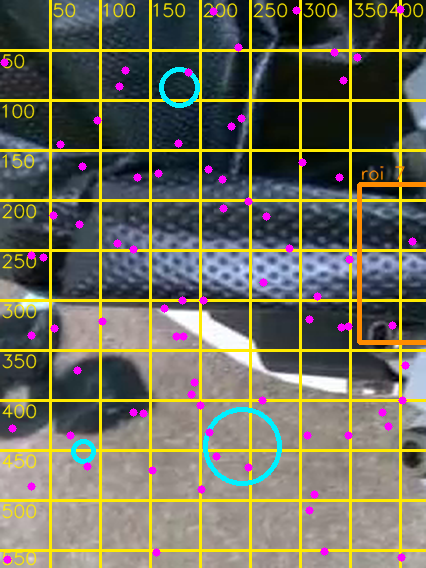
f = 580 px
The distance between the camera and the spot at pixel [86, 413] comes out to 444 millimetres.
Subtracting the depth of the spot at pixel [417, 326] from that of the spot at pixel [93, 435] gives 338 millimetres.
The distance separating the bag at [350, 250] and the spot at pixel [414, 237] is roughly 7 millimetres.
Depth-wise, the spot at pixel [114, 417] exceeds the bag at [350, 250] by 350 millimetres.
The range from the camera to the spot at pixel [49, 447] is 439 millimetres.
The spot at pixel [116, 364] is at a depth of 458 millimetres.
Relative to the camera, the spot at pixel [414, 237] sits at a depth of 87 millimetres.
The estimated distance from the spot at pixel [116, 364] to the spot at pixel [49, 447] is 75 millimetres.
